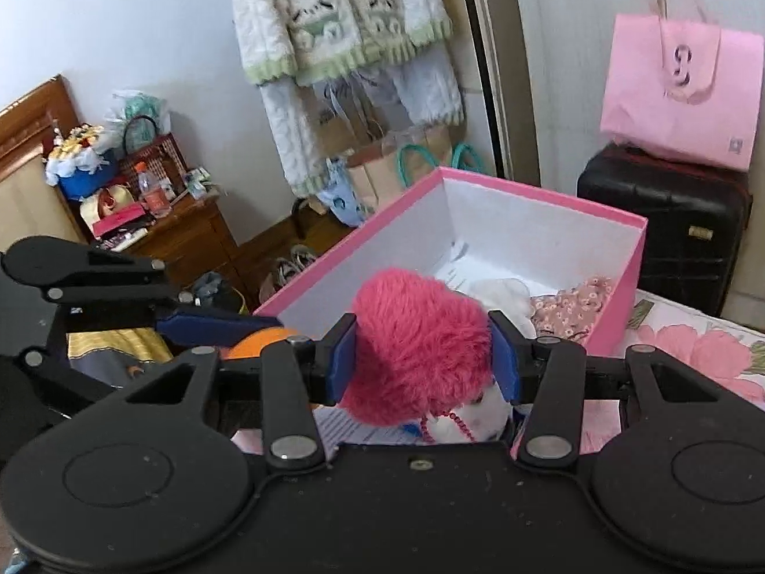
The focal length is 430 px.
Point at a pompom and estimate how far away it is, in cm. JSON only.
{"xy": [421, 336], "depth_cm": 13.3}
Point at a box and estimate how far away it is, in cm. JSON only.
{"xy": [460, 226], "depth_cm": 44.3}
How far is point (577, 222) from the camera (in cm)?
33.6
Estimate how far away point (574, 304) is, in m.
0.321
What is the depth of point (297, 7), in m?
0.902
